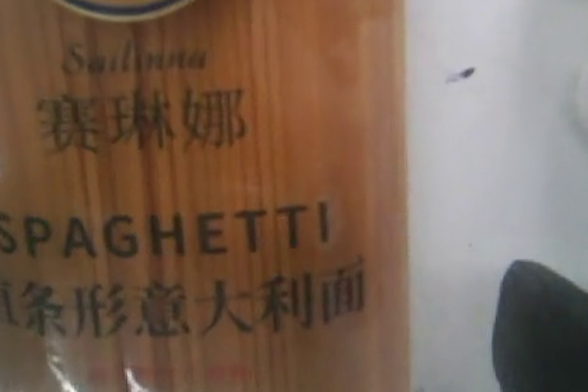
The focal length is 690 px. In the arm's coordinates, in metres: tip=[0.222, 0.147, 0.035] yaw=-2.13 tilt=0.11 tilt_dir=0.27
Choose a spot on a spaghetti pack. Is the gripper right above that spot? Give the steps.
Spaghetti pack: at (186, 160)
Going straight down, the gripper lands at: (222, 300)
Gap right in the picture: about -0.006 m
Gap up in the picture: about 0.026 m
Picture right, in the arm's axes = (cos(yaw), sin(yaw)) = (cos(-2.13), sin(-2.13)) = (-0.531, -0.848)
Picture up, in the arm's axes = (-sin(yaw), cos(yaw)) = (0.848, -0.531)
Move = gap right * picture right + gap up * picture up = -0.006 * (-0.531, -0.848) + 0.026 * (0.848, -0.531) = (0.025, -0.009) m
Goal = tip + move = (0.222, 0.147) + (0.025, -0.009) = (0.247, 0.138) m
Distance to move = sqrt(0.025^2 + (-0.009)^2) = 0.027 m
Lined up (within 0.02 m)? 0.027 >= 0.02, so no
